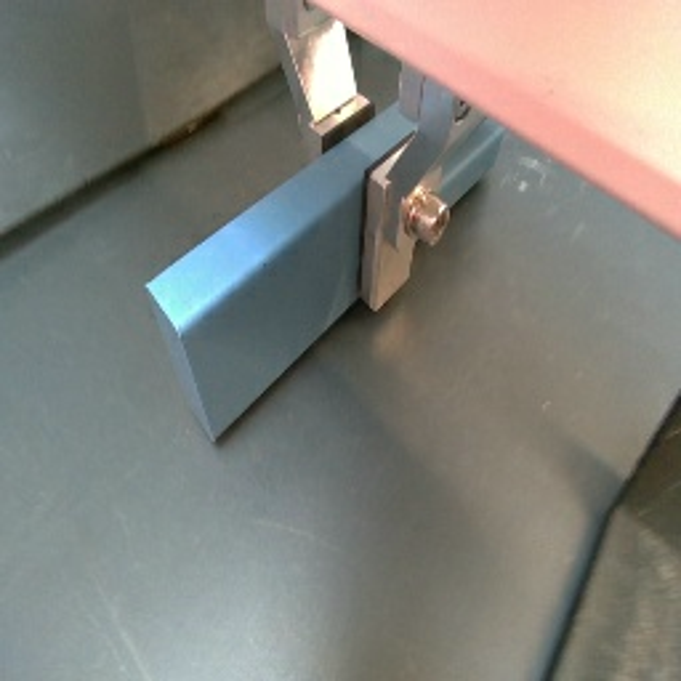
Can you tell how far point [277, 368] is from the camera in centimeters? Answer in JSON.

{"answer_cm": 13.3}

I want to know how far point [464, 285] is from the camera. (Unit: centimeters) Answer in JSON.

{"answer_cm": 15.7}

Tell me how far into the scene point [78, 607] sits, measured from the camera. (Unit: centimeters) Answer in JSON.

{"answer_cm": 10.4}

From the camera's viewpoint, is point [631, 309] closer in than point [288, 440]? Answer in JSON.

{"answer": false}

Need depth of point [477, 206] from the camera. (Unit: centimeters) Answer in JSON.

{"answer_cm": 18.0}

